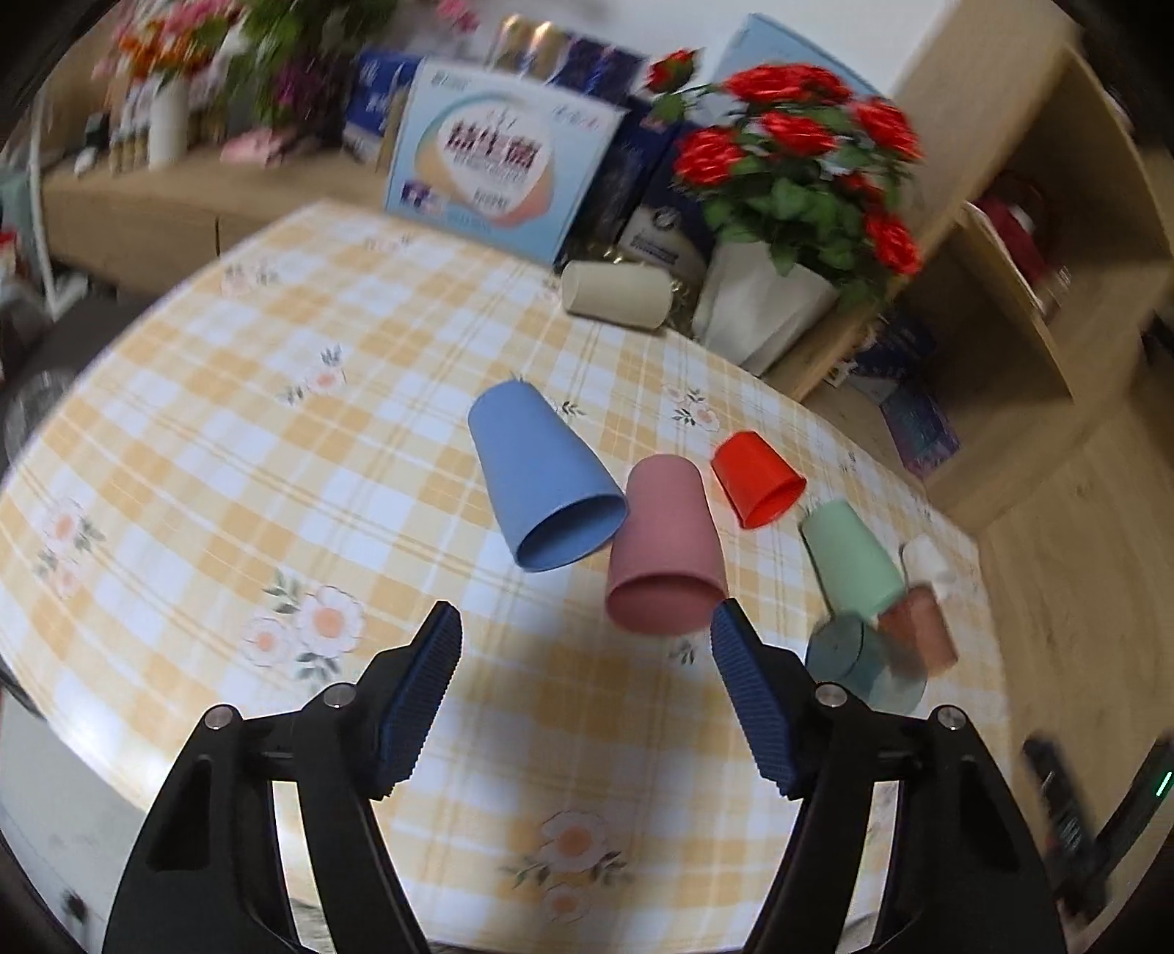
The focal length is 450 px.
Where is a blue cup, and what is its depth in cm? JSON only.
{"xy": [556, 501], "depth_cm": 22.4}
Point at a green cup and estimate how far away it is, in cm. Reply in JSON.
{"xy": [858, 574], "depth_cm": 32.5}
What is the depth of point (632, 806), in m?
0.207
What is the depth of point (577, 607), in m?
0.270
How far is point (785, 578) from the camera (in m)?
0.358
